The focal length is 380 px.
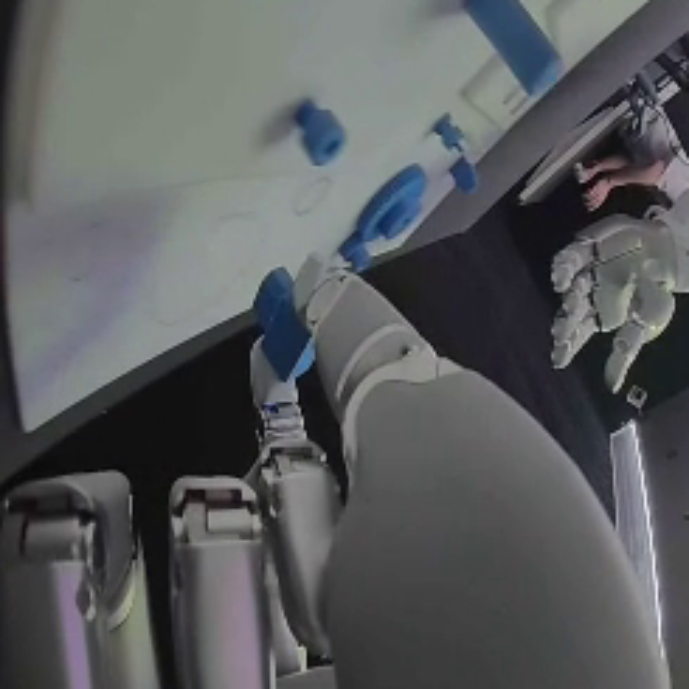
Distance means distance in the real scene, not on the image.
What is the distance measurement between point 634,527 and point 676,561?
0.39 metres

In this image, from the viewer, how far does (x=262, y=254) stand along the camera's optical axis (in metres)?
0.21

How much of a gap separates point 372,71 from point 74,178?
10.0 centimetres

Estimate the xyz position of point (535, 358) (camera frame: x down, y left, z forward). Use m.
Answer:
(0.027, -0.879, 1.627)

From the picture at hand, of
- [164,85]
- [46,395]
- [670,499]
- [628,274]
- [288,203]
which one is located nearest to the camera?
[164,85]

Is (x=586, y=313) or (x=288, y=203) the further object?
(x=586, y=313)

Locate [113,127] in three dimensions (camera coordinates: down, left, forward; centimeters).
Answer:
(-4.1, 5.2, 7.5)

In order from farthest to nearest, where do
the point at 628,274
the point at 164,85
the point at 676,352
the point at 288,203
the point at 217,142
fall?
1. the point at 676,352
2. the point at 628,274
3. the point at 288,203
4. the point at 217,142
5. the point at 164,85

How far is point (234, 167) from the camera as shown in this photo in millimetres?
124

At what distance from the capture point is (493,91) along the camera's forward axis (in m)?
0.21

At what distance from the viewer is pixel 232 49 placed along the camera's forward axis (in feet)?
0.27

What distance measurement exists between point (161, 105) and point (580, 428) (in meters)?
2.31

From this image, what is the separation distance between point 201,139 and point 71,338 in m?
0.08

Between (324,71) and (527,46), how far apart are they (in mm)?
67

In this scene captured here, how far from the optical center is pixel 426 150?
9.79 inches

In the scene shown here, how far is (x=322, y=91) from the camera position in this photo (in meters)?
0.12

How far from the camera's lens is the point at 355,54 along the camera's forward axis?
0.11 metres

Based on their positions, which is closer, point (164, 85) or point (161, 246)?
point (164, 85)

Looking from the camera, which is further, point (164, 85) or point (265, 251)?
point (265, 251)

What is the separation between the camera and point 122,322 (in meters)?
0.15

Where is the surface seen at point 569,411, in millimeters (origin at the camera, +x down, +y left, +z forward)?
(249, -1202, 1802)

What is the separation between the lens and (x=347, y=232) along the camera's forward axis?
0.906ft

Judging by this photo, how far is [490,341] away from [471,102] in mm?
1115
